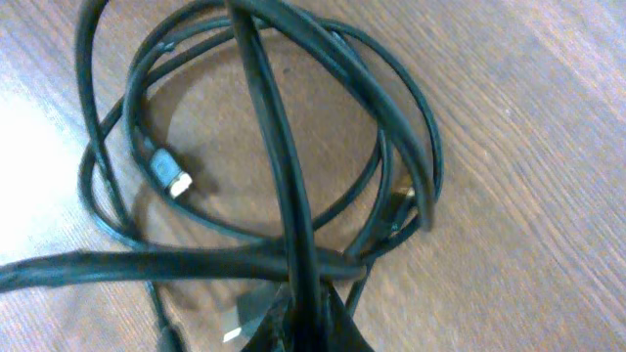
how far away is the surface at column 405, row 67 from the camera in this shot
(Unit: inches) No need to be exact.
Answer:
8 inches
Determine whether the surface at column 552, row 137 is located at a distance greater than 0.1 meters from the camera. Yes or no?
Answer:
Yes
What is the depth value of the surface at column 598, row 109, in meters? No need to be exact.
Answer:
0.22 meters
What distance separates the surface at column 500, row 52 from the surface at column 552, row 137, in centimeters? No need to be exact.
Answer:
7 centimeters
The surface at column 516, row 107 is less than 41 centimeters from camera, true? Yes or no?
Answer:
Yes
